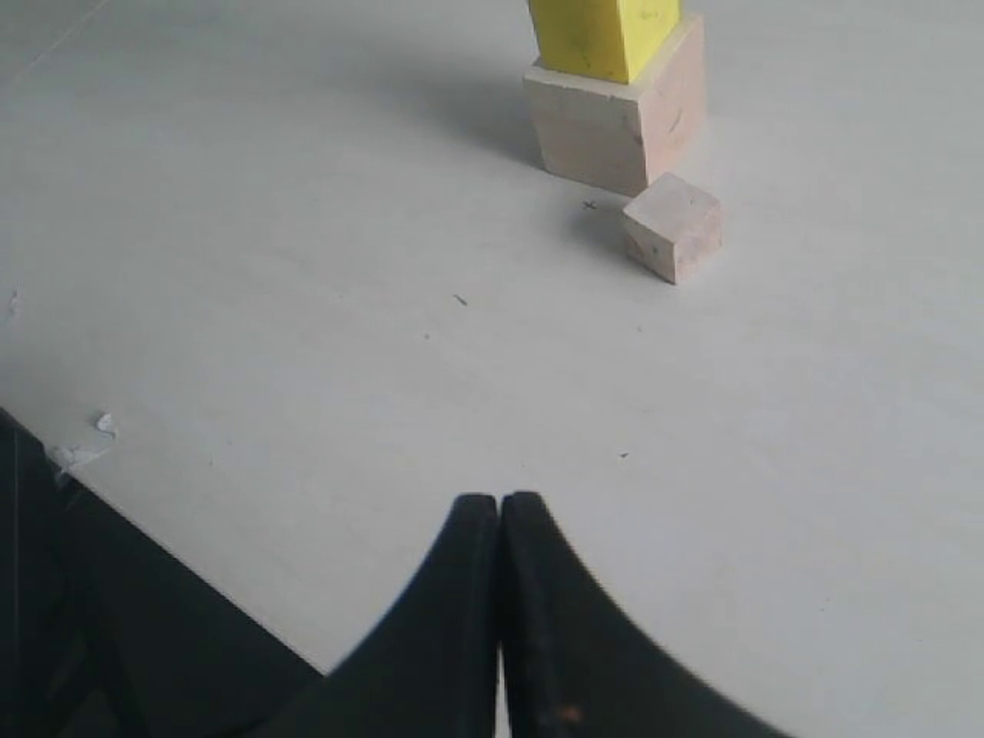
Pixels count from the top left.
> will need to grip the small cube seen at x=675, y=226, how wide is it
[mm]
From the image, the width of the small cube seen at x=675, y=226 is estimated at 54 millimetres.
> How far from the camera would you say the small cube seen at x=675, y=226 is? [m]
From the lens, the small cube seen at x=675, y=226 is about 0.418 metres away.
